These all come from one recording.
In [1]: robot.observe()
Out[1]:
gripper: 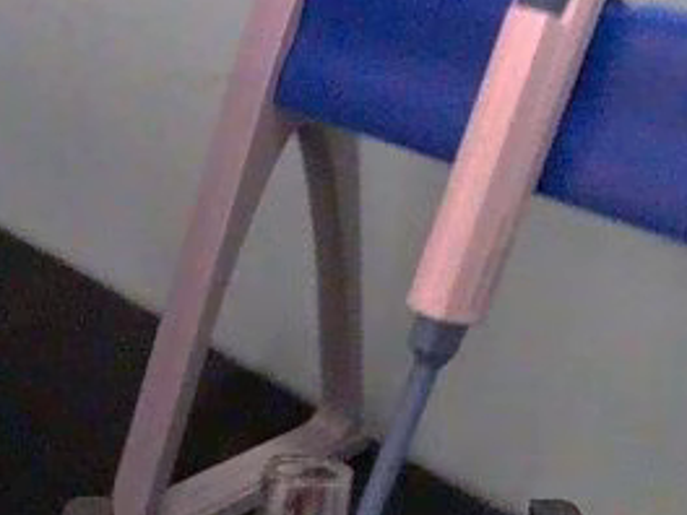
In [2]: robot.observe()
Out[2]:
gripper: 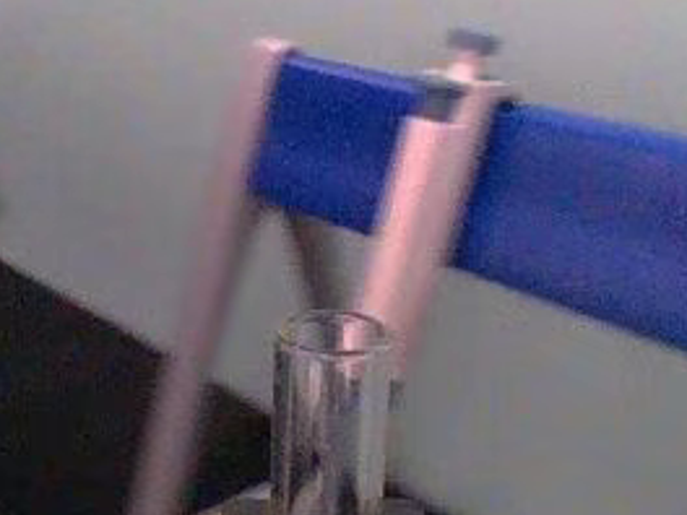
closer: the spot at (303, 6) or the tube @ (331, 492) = tube @ (331, 492)
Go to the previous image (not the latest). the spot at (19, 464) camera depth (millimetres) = 510
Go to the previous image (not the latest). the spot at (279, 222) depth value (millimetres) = 598
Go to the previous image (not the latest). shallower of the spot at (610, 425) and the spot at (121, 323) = spot at (610, 425)
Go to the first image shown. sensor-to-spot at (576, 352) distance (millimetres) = 491
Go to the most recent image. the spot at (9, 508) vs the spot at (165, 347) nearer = spot at (9, 508)
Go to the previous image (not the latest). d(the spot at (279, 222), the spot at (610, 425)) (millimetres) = 218
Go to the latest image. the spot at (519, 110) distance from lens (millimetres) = 393
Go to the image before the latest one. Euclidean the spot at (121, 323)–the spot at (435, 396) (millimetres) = 226
